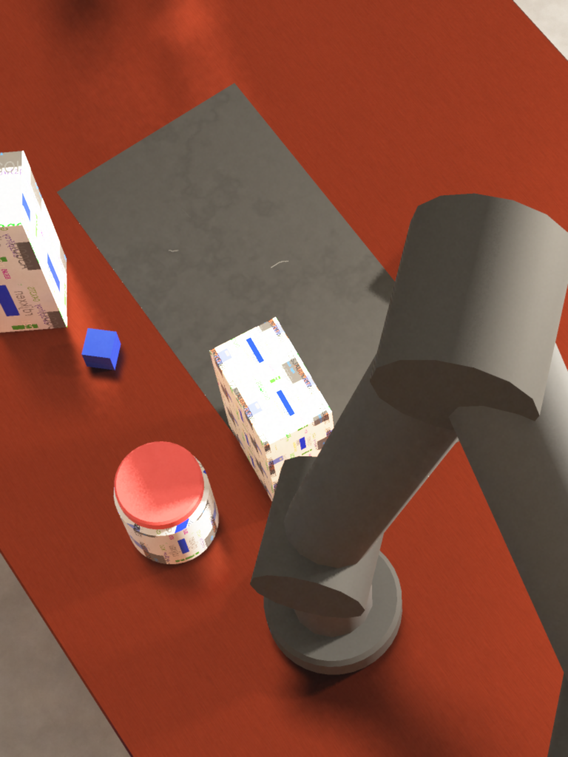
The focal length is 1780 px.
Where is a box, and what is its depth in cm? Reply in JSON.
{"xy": [270, 400], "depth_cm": 146.2}
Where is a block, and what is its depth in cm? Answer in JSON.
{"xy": [100, 349], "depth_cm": 164.8}
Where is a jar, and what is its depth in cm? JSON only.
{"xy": [166, 503], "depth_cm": 150.0}
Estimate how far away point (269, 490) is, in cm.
157.6
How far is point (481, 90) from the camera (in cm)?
176.2
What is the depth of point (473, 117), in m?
1.75
